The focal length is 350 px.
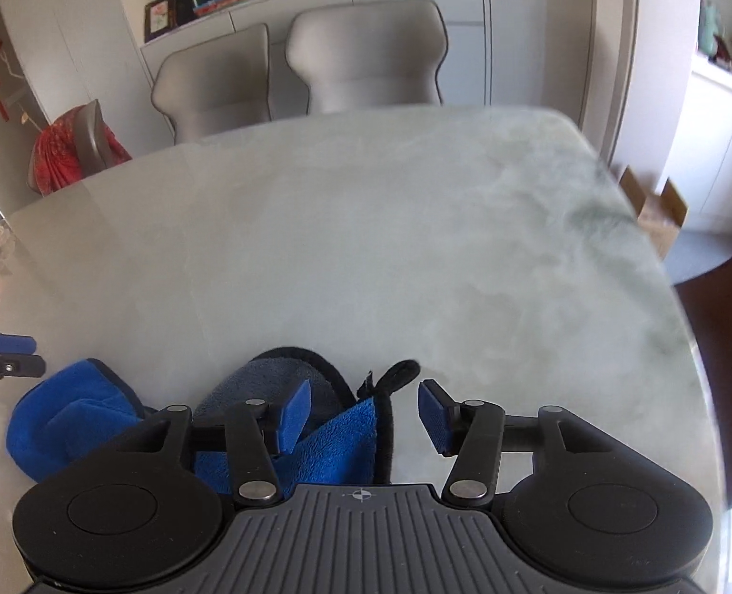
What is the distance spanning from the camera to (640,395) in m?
0.187

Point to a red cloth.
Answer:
(67, 148)

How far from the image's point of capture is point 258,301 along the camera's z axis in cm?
28.8

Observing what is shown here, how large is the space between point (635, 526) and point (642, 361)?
0.745ft

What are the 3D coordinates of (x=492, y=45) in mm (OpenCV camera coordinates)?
(424, -846, 928)

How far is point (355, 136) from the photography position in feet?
1.456

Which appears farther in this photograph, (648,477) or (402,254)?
(402,254)

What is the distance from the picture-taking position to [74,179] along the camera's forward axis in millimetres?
892

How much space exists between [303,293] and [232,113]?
985 millimetres

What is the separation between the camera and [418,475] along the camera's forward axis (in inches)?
7.40

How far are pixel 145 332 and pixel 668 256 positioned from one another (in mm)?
1517

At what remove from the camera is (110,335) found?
29.4cm

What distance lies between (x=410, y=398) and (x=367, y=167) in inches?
10.75

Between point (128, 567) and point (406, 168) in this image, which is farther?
point (406, 168)

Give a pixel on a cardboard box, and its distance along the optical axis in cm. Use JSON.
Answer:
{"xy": [657, 214], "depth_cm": 89.8}

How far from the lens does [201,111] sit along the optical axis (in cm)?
98.3

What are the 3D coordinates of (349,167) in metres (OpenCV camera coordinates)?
(-0.019, -0.149, 0.394)

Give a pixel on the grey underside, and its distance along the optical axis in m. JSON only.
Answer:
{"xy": [267, 376], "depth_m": 0.200}

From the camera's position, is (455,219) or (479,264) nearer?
(479,264)

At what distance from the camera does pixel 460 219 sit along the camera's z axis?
314 mm
